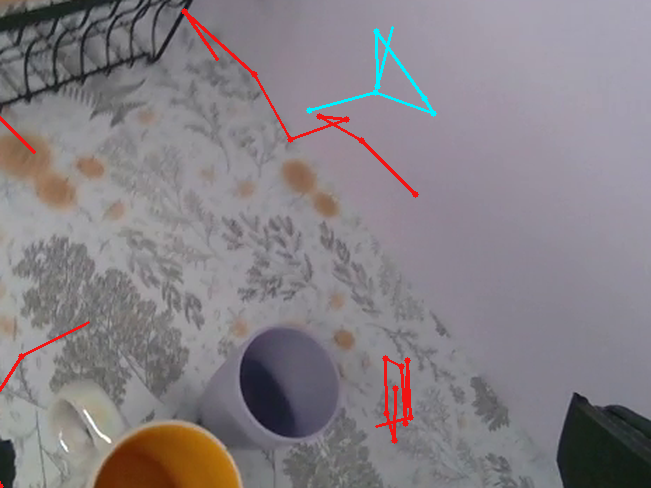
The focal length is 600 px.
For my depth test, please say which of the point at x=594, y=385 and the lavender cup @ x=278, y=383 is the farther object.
the point at x=594, y=385
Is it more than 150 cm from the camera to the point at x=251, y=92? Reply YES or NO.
NO
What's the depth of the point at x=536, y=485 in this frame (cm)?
60.9 cm
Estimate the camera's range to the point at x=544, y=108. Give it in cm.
46.5 cm
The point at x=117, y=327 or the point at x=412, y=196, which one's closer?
the point at x=117, y=327
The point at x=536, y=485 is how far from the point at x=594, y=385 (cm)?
12.9 cm
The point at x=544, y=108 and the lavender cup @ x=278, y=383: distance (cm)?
29.2 cm
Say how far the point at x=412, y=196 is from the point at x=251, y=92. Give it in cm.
20.7 cm
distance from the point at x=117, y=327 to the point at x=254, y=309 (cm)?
12.1 cm
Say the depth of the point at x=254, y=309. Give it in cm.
52.9 cm
